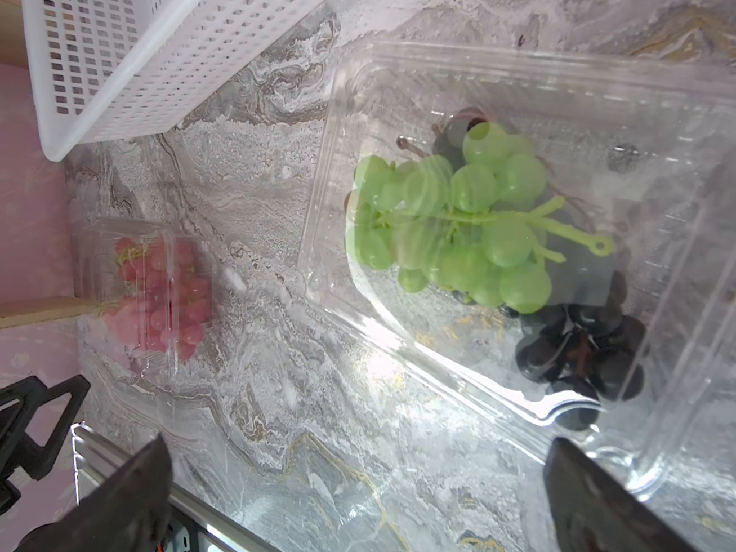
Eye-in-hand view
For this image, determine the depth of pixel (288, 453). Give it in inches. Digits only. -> 13.2
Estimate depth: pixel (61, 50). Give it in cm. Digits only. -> 33.7
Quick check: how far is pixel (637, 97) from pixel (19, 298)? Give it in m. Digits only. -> 0.834
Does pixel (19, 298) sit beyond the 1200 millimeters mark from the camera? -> no
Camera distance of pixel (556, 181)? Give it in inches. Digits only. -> 7.5
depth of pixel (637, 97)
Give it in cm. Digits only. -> 16.9
